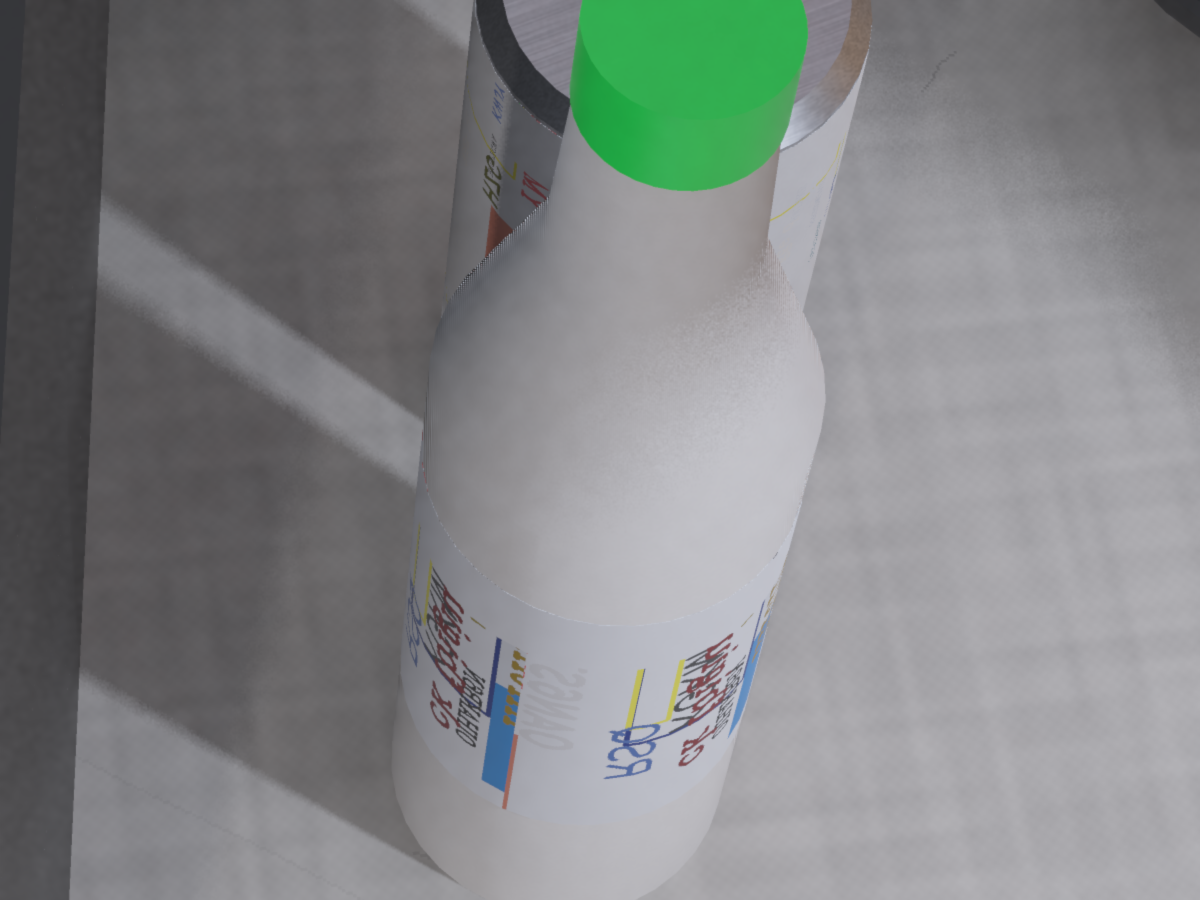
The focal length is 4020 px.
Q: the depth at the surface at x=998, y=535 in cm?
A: 75.7 centimetres
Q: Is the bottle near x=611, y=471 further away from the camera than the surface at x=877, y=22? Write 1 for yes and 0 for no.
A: 0
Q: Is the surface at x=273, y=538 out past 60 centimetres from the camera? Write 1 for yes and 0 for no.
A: 1
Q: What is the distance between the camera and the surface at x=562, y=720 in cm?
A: 64.2 centimetres
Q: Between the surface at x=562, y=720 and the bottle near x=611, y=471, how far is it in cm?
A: 7.3 centimetres
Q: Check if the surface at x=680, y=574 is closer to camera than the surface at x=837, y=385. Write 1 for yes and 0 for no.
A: 1
